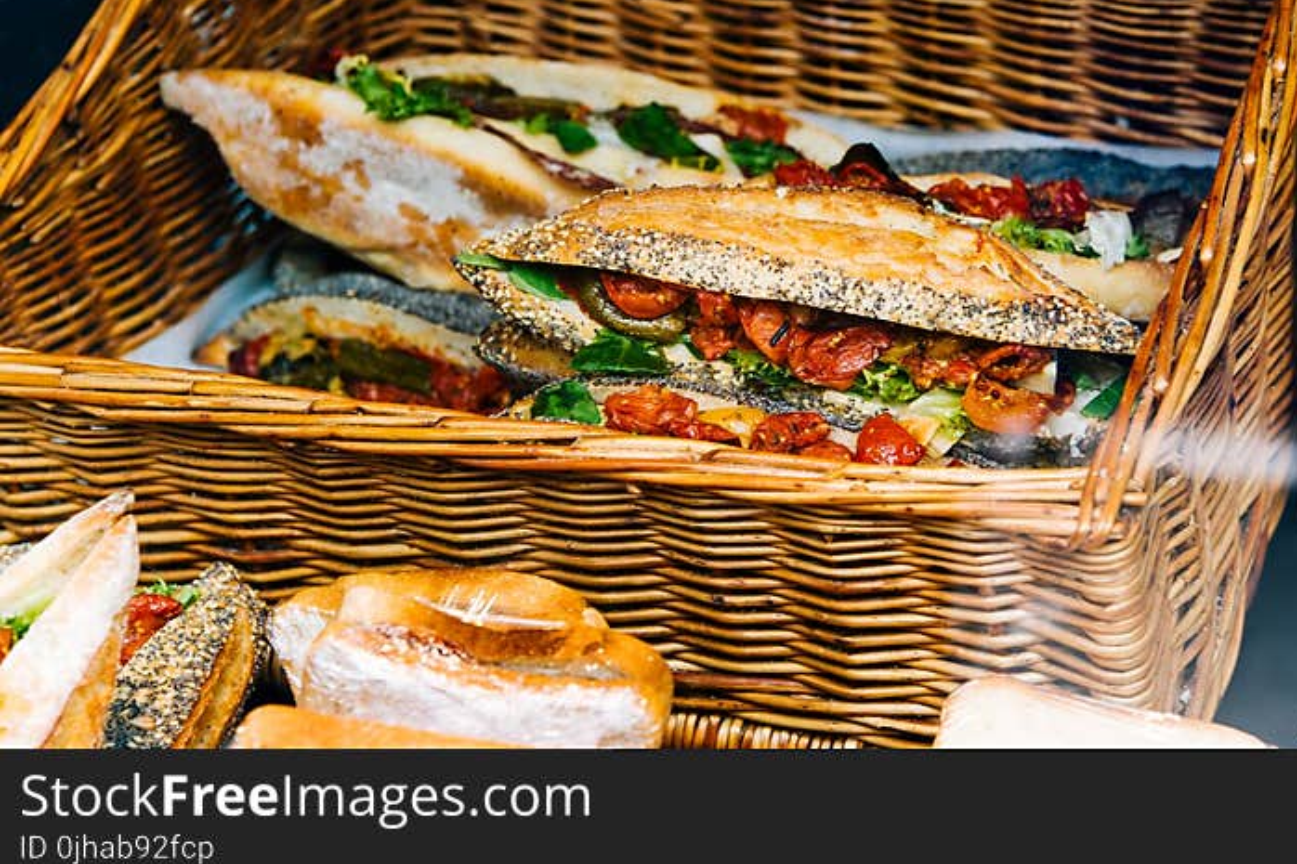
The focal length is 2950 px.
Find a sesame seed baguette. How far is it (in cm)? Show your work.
Pixel: (809, 262)
Edges: (480, 240), (1132, 324)
Size in the image = sqrt((1132 - 480)**2 + (324 - 240)**2) = 657 px
Actual size ~ 27.6 cm
Distance = focal length * actual size / size in the image = 2950 * 27.6 / 657 = 123.9 cm
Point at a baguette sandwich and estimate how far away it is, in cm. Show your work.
Pixel: (803, 329)
Edges: (474, 285), (1121, 368)
Size in the image = sqrt((1121 - 474)**2 + (368 - 285)**2) = 652 px
Actual size ~ 27.6 cm
Distance = focal length * actual size / size in the image = 2950 * 27.6 / 652 = 124.9 cm
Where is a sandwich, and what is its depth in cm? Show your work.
Pixel: (467, 144)
Edges: (171, 104), (835, 138)
Size in the image = sqrt((835 - 171)**2 + (138 - 104)**2) = 665 px
Actual size ~ 32.7 cm
Distance = focal length * actual size / size in the image = 2950 * 32.7 / 665 = 145.1 cm
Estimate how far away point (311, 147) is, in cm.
145.2
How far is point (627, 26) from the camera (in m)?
1.58
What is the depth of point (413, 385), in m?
1.44
